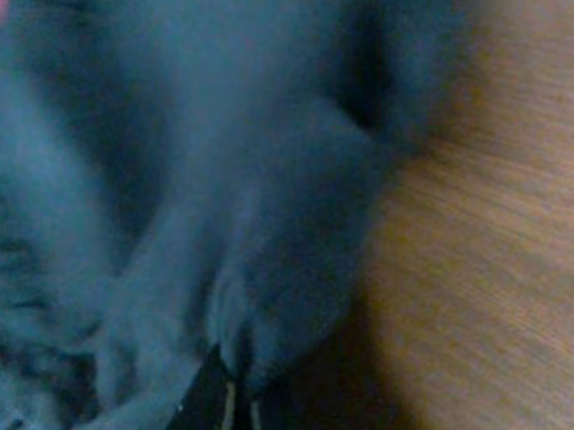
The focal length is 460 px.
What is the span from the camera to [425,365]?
0.555 feet

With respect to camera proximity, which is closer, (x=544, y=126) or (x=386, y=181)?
(x=544, y=126)

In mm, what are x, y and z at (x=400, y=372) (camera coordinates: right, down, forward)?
(40, 57, 173)

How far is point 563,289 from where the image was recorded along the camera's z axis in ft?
0.494

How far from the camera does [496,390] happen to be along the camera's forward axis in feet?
0.518

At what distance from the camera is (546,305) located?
0.500ft

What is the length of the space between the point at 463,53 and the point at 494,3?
0.019 meters

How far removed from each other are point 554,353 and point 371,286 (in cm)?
6.0

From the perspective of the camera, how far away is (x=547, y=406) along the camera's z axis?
0.151 m

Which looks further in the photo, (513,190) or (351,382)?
(351,382)

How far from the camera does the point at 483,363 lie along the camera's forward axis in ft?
0.526

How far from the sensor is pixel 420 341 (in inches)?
6.71

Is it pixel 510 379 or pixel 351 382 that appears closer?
pixel 510 379

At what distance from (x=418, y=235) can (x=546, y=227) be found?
4.0cm

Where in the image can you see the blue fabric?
[161,187]

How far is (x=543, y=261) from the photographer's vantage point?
0.153 metres

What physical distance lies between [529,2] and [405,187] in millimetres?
73

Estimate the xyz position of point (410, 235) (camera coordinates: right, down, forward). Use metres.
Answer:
(0.045, 0.007, 0.174)
